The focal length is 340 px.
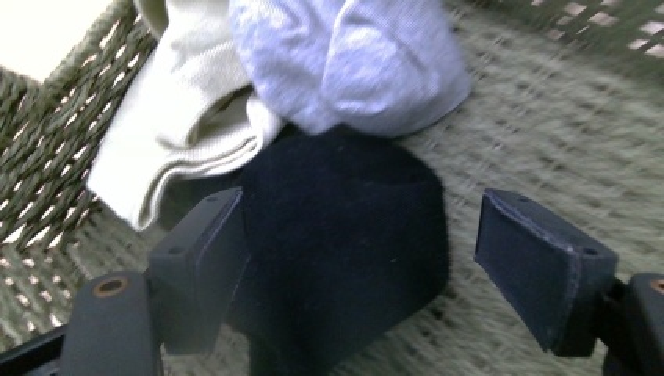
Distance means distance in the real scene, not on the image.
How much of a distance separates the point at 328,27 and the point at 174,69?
0.06m

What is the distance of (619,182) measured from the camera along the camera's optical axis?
0.15 m

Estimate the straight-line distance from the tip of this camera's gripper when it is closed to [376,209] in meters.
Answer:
0.03

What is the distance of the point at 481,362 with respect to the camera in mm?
144

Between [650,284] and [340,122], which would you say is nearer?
[650,284]

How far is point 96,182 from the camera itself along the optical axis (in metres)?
0.15

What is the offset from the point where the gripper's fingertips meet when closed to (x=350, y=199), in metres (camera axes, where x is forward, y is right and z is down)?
(0.030, -0.001, -0.001)

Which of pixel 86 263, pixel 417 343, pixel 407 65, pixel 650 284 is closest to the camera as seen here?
pixel 650 284

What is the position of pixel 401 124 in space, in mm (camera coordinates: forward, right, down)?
(147, 30, -27)

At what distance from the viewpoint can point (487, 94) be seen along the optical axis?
16.5 centimetres

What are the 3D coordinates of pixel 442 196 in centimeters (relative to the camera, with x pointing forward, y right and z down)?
(15.9, 5.2, 0.5)

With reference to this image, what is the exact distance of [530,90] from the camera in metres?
0.16

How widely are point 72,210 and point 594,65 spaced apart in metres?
0.27

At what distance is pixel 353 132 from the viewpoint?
146mm

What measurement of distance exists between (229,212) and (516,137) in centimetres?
13.7

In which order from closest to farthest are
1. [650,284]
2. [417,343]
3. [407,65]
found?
[650,284] < [407,65] < [417,343]

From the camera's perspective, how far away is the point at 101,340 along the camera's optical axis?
0.05m

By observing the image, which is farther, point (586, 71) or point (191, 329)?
point (586, 71)

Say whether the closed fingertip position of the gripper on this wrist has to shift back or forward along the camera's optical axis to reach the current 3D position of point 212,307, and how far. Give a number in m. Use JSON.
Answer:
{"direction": "back", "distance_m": 0.039}

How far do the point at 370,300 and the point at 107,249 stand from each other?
153mm

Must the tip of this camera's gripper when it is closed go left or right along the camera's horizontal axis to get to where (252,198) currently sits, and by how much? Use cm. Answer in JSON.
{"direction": "left", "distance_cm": 4.2}

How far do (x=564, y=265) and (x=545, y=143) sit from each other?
0.11 metres

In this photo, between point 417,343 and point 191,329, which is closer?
point 191,329

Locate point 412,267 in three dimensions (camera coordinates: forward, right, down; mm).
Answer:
(145, 35, 34)

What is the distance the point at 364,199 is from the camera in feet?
0.47

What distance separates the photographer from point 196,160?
14.3cm

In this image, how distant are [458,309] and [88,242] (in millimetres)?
203
